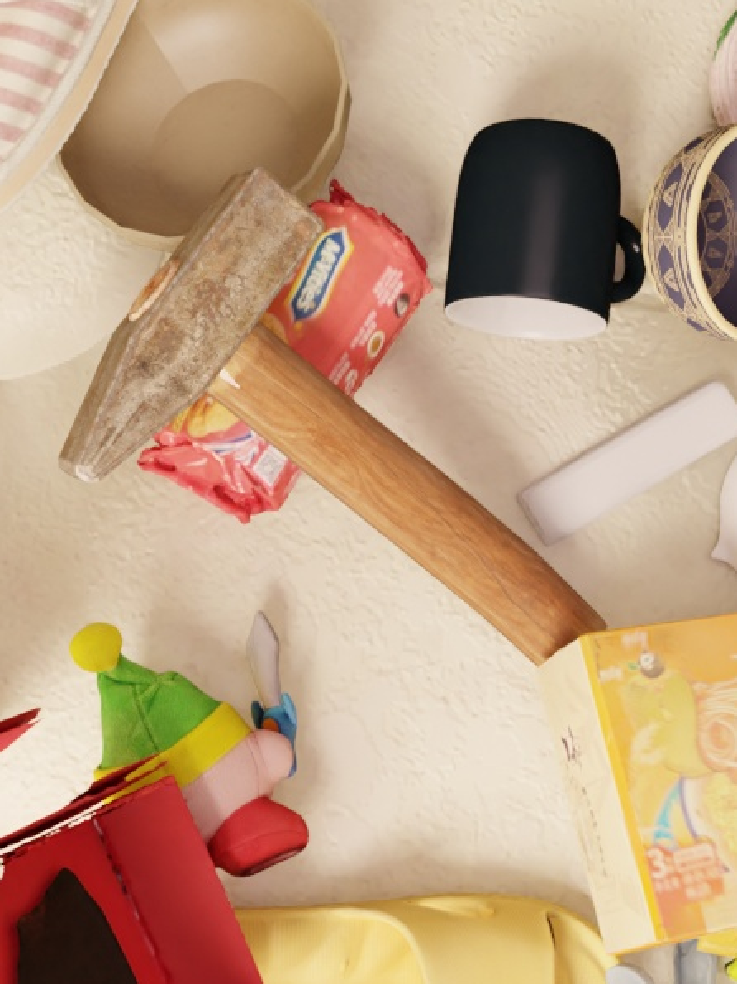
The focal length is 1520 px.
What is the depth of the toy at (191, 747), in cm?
72.8
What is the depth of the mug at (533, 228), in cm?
79.1
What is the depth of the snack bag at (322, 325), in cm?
76.4
